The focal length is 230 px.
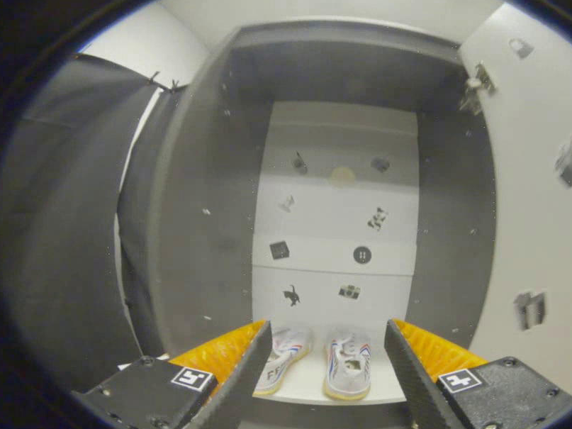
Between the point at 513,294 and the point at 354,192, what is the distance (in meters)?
0.375

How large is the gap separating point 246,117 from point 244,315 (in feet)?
1.402

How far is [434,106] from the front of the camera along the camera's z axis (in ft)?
1.147

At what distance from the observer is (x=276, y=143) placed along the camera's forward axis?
50.5cm

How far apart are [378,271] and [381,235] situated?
0.284 feet

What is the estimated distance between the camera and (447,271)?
0.907 feet

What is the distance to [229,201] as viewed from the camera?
360mm

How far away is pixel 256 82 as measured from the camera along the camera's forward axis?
38.1cm

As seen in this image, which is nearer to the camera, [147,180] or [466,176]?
[466,176]

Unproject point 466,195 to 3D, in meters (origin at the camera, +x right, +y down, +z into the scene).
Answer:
(0.242, -0.038, 0.248)

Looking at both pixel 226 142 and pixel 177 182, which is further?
pixel 226 142

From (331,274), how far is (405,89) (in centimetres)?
47.1

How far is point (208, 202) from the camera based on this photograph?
0.296 metres

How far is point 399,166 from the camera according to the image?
0.456 metres

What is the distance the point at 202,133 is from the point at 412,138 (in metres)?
0.447

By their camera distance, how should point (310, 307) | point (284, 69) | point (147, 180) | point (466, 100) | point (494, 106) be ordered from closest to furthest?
1. point (494, 106)
2. point (466, 100)
3. point (284, 69)
4. point (310, 307)
5. point (147, 180)

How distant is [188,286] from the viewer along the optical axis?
24.8cm

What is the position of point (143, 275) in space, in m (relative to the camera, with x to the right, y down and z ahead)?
(-0.579, 0.248, 0.767)

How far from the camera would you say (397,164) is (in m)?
0.457

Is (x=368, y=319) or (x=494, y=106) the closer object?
(x=494, y=106)

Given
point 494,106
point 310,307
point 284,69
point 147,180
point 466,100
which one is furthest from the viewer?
point 147,180

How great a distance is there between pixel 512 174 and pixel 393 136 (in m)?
0.362

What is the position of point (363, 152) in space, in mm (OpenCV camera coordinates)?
(164, -161, 473)
